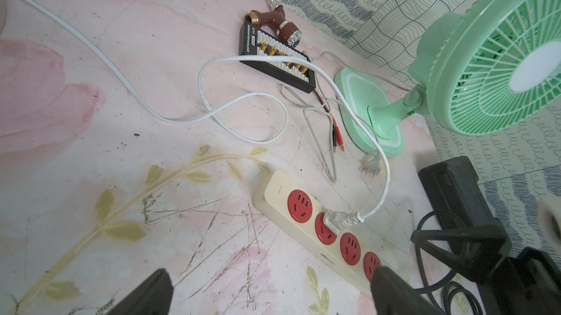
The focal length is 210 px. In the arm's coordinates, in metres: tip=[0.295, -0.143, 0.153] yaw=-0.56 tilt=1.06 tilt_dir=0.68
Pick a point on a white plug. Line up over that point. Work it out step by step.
White plug: at (332, 221)
Going straight down, the gripper lands at: (198, 281)
Offset right in the image ≈ 0.140 m
Offset up in the image ≈ 0.061 m
Image right, in the arm's axes = (cos(yaw), sin(yaw)) = (cos(-0.56), sin(-0.56)) = (0.847, -0.531)
Image up, in the arm's axes = (-sin(yaw), cos(yaw)) = (0.531, 0.847)
Move = offset right × image right + offset up × image up = 0.140 × (0.847, -0.531) + 0.061 × (0.531, 0.847) = (0.151, -0.023) m
Goal = tip + move = (0.295, -0.143) + (0.151, -0.023) = (0.446, -0.166) m
Length of the move = √(0.151² + (-0.023)²) = 0.153 m
Lined up before the move (within 0.02 m)? 0.153 ≥ 0.02, so no
